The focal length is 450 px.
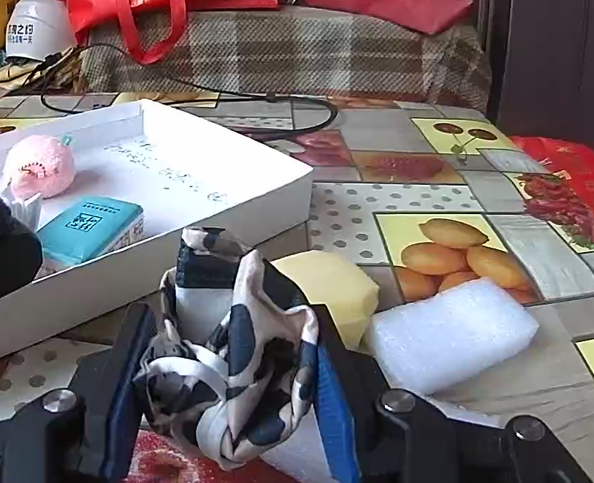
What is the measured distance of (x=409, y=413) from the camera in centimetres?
7.9

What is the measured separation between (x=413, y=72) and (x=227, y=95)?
0.306 metres

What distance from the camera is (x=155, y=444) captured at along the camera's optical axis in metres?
0.168

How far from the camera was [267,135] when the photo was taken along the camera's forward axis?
0.494m

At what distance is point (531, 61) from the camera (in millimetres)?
681

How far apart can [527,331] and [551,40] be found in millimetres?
685

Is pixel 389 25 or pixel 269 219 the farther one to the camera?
pixel 389 25

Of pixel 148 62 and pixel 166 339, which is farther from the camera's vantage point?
pixel 148 62

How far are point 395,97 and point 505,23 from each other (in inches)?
10.10

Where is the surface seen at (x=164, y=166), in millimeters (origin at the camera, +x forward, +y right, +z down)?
(398, -122, -69)

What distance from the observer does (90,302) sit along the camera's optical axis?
21.9 cm

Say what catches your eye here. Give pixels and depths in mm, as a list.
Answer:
- yellow sponge [334, 289]: 228 mm
- white foam block [451, 333]: 215 mm
- tray [231, 172]: 375 mm
- black-and-white patterned cloth [231, 362]: 96 mm

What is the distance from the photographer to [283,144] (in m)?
0.475

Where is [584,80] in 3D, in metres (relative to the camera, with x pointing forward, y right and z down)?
(0.677, 0.552, -0.277)

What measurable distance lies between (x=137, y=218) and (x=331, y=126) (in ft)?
1.059

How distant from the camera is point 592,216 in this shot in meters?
0.356

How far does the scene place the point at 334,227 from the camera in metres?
0.335

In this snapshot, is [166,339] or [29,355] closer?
[166,339]
